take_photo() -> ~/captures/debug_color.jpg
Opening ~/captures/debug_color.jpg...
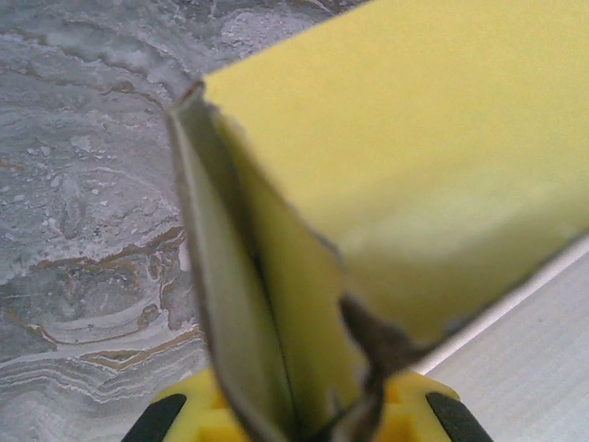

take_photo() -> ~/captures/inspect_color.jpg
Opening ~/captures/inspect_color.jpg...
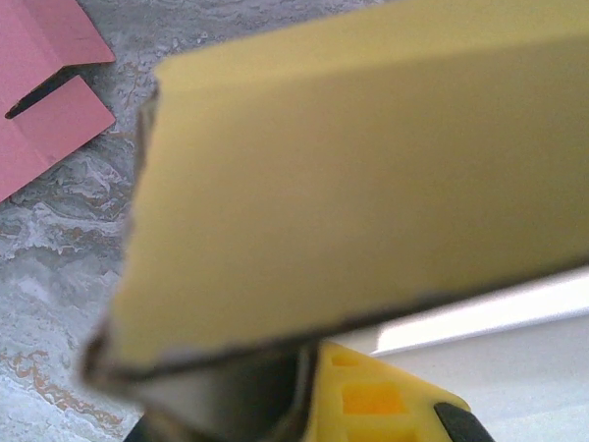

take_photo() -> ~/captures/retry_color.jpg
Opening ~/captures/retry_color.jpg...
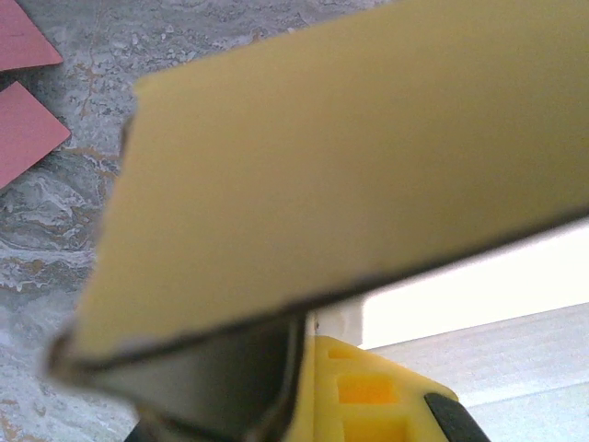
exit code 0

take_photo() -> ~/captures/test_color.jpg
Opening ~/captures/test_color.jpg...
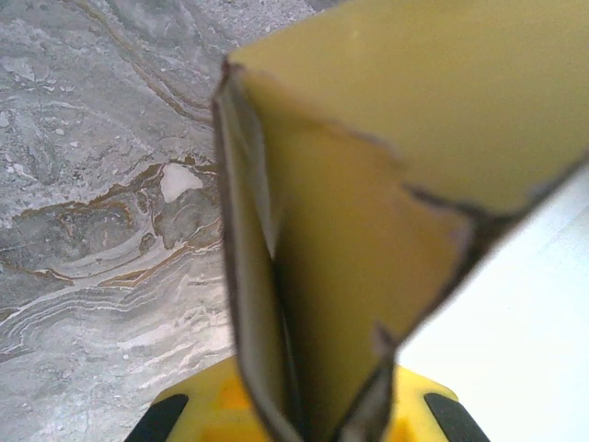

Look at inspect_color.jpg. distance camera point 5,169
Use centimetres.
17.2 centimetres
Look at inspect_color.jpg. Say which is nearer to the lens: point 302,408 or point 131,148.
point 302,408
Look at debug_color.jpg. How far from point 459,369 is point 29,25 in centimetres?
26.1 centimetres
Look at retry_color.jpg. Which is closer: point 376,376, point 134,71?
point 376,376
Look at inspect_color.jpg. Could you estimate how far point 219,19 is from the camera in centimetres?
16.7 centimetres
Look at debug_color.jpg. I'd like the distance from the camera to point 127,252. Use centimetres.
15.1 centimetres
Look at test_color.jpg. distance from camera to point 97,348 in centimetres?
16.7 centimetres
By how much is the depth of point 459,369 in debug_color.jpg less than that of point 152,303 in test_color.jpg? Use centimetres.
3.6 centimetres
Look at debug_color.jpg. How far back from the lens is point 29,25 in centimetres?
18.3 centimetres
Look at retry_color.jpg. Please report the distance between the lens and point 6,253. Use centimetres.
14.7 centimetres
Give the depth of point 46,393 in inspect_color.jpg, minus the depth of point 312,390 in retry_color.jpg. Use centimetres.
12.4 centimetres
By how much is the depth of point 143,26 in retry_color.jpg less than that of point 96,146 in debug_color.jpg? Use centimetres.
3.0 centimetres
